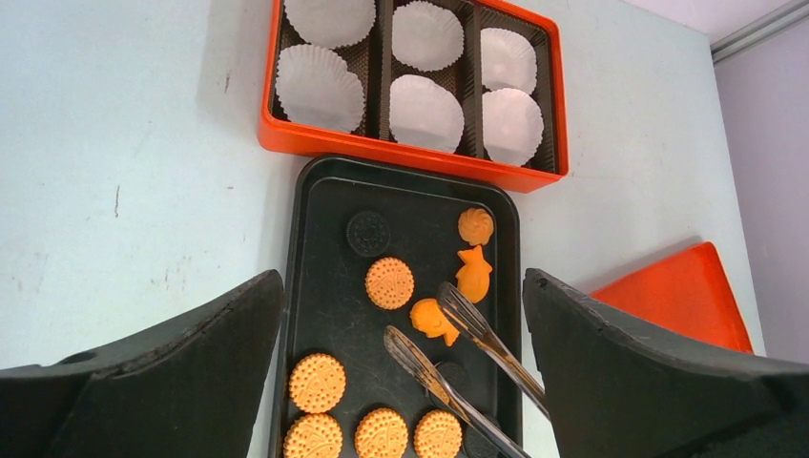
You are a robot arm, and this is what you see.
<question>Suppose the gripper grabbed at its current spot and missed the orange cookie at x=319, y=372; from the camera's view, was the miss to the left or right of the orange cookie at x=319, y=372?</question>
<answer>right</answer>
<question>Shifting the gripper to the camera's left: is that moving closer to the orange cookie at x=319, y=372?</question>
<answer>yes</answer>
